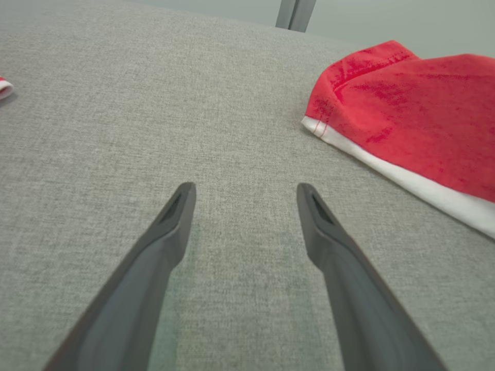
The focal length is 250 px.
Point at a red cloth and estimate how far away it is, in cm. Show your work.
Pixel: (459, 117)
Endpoints: (433, 180), (474, 55)
Span in pixels = √((474 - 433)² + (180 - 55)²) = 132 px
Real span ≈ 7.7 cm
Distance = focal length · real span / span in pixels = 250 · 7.7 / 132 = 14.6 cm
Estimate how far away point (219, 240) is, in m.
0.120
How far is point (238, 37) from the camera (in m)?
0.259
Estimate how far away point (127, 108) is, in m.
0.161
